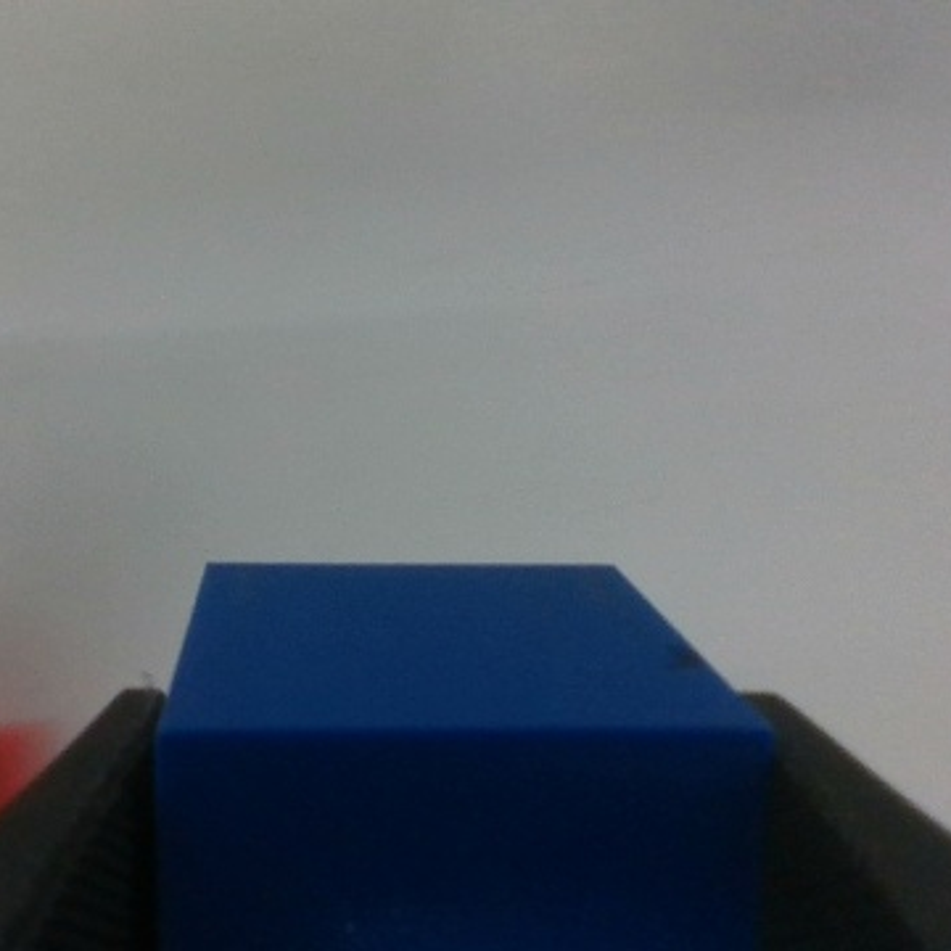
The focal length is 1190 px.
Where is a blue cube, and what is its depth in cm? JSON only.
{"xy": [463, 756], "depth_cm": 9.6}
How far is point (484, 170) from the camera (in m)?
0.336
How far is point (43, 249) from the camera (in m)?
0.329
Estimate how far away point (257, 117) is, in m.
0.336
